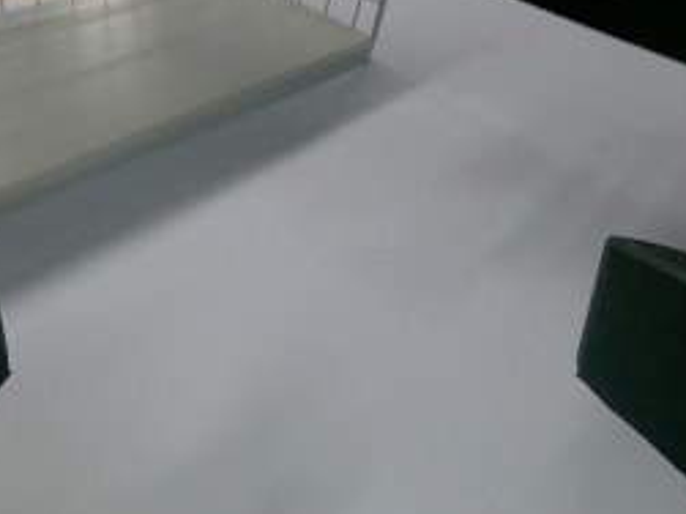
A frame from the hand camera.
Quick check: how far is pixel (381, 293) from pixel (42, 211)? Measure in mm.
154 millimeters.
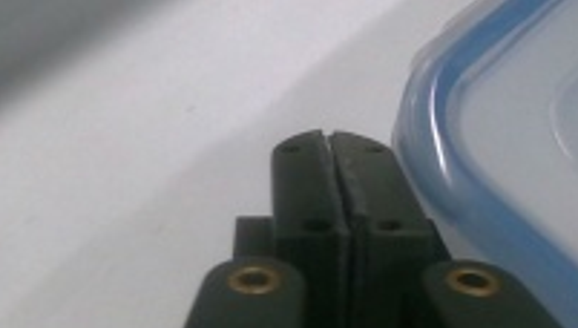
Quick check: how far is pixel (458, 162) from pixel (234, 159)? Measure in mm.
54 millimeters.
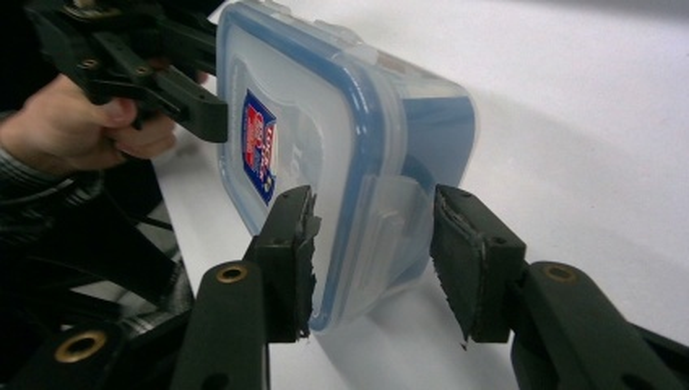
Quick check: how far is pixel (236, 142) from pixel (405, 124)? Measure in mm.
115 millimeters.
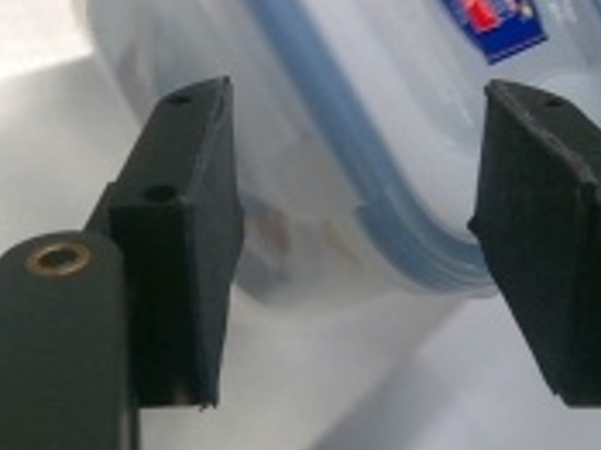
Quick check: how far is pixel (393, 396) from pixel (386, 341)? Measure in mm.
30 millimeters.
